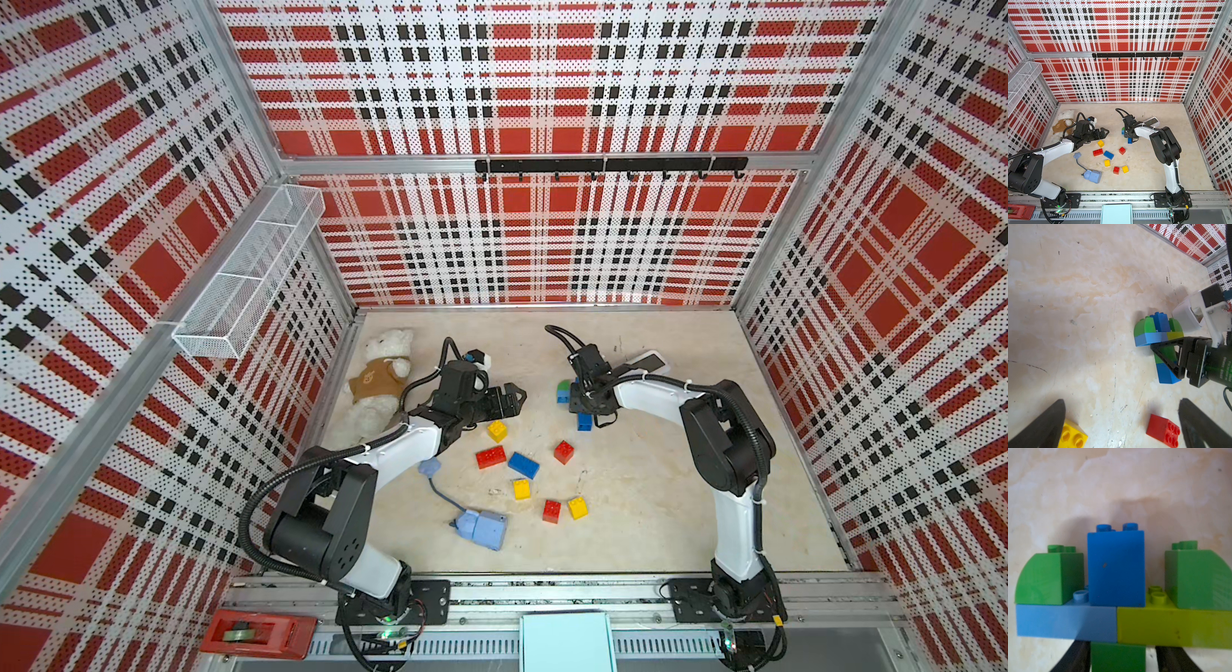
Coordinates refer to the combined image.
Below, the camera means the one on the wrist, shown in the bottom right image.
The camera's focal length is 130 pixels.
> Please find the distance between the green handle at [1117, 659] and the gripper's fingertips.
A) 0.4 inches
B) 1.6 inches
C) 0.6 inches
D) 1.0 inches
D)
